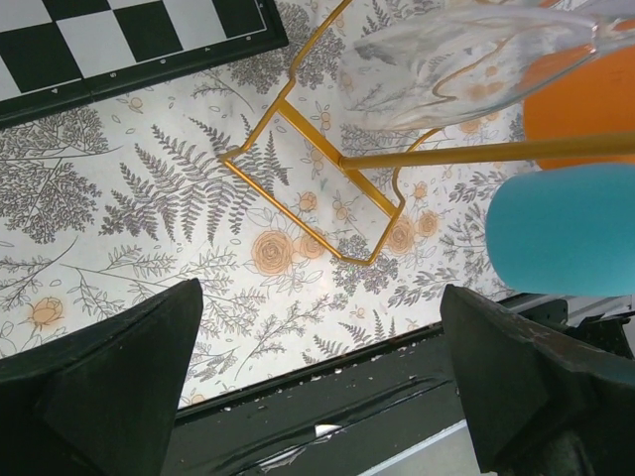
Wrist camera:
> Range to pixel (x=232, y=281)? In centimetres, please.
36 centimetres
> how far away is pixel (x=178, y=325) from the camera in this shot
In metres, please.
0.13 metres
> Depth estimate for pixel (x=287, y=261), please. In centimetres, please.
39 centimetres
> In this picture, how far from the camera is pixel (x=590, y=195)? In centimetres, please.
22 centimetres
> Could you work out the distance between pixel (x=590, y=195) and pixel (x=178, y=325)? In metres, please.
0.21 metres
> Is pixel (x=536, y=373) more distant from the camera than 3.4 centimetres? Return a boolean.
true
